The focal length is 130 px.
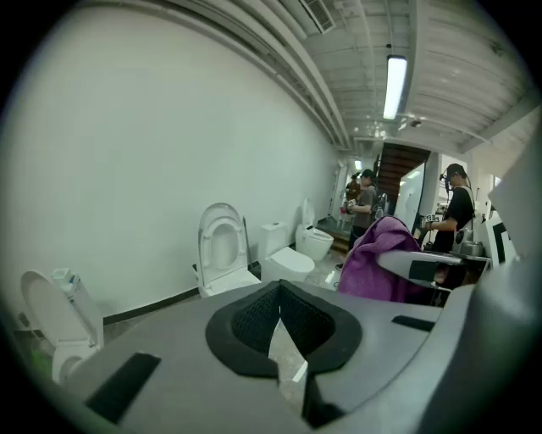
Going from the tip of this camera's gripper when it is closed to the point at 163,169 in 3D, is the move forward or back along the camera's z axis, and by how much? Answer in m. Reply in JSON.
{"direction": "forward", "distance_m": 0.633}

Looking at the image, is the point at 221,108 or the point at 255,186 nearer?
the point at 221,108

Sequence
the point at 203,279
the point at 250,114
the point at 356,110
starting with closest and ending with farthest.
the point at 203,279 → the point at 250,114 → the point at 356,110

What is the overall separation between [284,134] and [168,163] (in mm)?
1511

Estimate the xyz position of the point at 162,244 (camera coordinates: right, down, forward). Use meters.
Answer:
(-0.937, 0.230, 0.847)

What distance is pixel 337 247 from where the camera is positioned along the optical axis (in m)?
2.700

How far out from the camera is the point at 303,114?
188.8cm

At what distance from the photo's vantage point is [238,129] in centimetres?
112.5

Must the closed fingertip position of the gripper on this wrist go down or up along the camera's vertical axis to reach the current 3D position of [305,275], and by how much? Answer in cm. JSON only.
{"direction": "down", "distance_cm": 52.5}

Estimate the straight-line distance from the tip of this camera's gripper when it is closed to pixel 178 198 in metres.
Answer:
1.135

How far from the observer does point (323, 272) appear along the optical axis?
1.870m

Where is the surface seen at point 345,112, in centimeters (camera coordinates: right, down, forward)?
(142.2, -211.9, 198.1)

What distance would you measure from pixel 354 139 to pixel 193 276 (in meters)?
4.100

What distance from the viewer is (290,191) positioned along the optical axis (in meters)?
2.165

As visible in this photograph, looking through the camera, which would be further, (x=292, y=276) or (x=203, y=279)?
(x=292, y=276)

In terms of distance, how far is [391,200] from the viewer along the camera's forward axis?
3.101 metres

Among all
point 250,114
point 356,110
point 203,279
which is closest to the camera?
point 203,279

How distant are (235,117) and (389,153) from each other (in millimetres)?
3962

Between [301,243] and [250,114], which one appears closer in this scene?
[250,114]

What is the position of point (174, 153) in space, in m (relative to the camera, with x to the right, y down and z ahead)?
(-0.774, -0.480, 0.771)

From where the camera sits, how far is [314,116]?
2.142 metres

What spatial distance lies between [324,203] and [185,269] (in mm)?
3758

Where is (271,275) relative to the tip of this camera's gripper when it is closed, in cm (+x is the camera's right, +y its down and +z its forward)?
(-5.6, 60.6, 126.9)

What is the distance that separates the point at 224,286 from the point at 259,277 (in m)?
0.856

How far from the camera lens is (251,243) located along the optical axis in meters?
1.720

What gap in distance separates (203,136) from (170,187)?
510 mm

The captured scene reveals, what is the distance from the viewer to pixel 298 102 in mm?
1689
